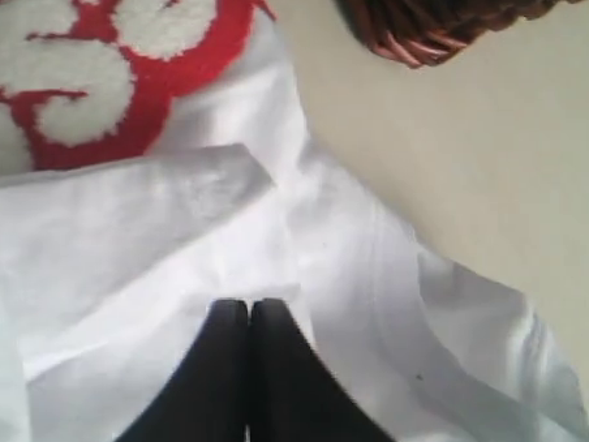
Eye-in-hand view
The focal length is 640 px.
1. Depth ordering question: point 374,80 in front of point 39,316 relative to the camera? (yes/no)
No
2. is point 451,240 closer than 20cm to the camera
(yes/no)
No
3. point 387,98 vs point 215,348, which is further away
Tell me briefly.
Point 387,98 is further away.
4. How far from point 215,348 is point 387,98? Tell me briefly.
About 21.2cm apart.
5. Is distance camera to point 510,209 smaller than 17cm? (yes/no)
No
6. Guess how far point 38,24 is from the lens. Tell me briefly.
I'd say 16.4cm.
